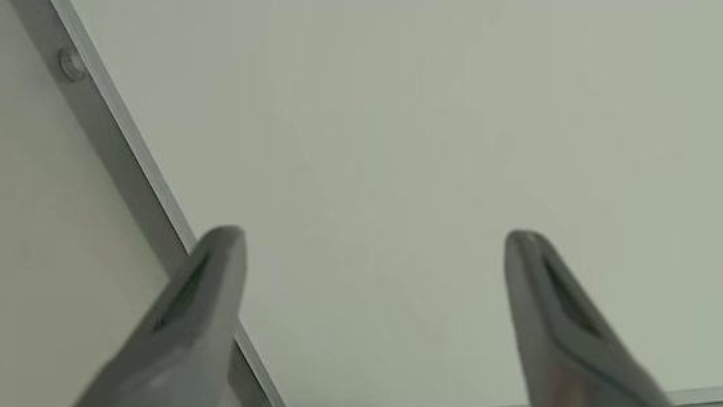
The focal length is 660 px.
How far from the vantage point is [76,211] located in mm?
704

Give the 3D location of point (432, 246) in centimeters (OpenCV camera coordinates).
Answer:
(8.0, 4.7, 72.4)

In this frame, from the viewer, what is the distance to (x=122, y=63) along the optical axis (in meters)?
0.66

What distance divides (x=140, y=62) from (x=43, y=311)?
0.876 ft

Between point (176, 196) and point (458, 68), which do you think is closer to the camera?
point (458, 68)

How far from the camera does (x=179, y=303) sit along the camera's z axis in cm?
9.2

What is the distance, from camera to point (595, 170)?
25.21 inches

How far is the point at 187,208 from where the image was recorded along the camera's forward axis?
29.70 inches

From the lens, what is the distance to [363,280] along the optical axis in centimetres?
76.7

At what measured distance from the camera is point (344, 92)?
2.099ft

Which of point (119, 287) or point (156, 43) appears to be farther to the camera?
point (119, 287)

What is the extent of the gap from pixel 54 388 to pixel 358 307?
1.127 feet

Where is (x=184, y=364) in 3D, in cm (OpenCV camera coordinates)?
(-2.2, 2.0, 8.2)

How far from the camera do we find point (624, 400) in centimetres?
7.8

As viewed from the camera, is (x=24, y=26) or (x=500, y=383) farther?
(x=500, y=383)

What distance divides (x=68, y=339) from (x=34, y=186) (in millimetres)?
160

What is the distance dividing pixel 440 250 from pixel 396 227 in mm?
56

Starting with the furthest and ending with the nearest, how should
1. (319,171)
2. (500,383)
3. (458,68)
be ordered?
(500,383) → (319,171) → (458,68)

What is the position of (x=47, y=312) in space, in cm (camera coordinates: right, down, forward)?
(-31.1, 10.9, 64.0)

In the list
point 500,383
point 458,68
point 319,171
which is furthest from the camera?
point 500,383

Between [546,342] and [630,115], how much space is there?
0.57m

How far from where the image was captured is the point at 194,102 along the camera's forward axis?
67.3 cm

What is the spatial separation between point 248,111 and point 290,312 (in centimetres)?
27.7
